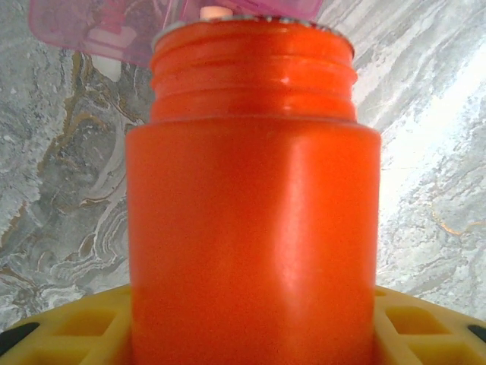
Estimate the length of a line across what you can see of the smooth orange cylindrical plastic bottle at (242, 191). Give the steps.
True span ≈ 5.2 cm
Edge pixels: (128, 191), (377, 191)
Span in pixels = 377 - 128 = 249 px
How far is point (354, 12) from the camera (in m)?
0.104
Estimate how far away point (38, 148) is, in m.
0.134
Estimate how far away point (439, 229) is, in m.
0.129
